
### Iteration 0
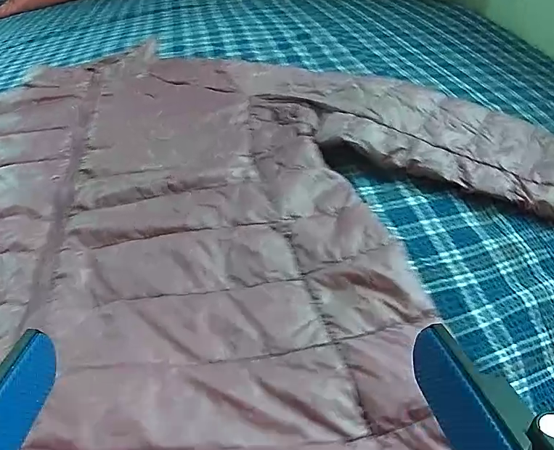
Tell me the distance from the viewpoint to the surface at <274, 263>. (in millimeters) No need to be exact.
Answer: 305 mm

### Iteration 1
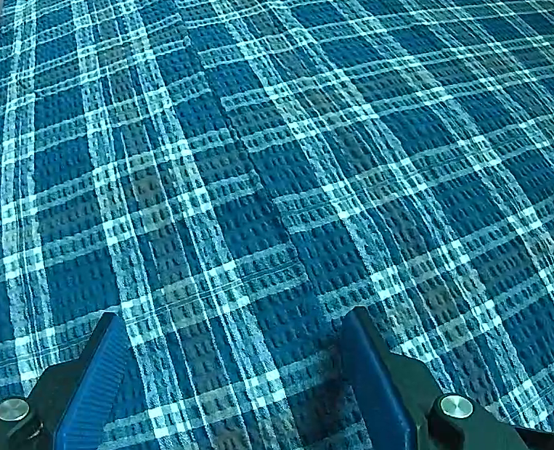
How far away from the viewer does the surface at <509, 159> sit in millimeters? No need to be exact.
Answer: 167 mm
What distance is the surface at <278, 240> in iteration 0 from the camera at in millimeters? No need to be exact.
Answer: 321 mm
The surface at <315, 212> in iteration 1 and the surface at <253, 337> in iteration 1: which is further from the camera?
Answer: the surface at <315, 212> in iteration 1
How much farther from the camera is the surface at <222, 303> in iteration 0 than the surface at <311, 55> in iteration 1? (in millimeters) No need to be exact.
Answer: 77 mm
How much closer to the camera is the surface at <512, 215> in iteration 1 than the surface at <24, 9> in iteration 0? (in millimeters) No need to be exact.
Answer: 1056 mm
